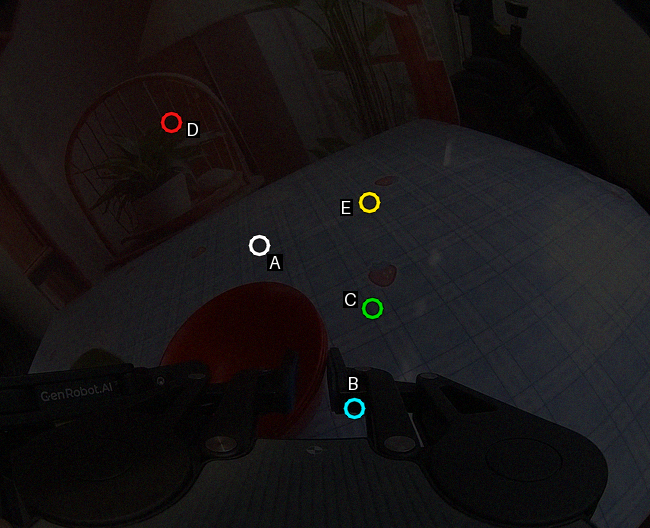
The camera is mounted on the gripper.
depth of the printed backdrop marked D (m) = 0.502
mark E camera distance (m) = 0.330
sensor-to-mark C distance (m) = 0.227
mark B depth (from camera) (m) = 0.092
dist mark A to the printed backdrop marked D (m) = 0.388
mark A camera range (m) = 0.351
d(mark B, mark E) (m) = 0.277
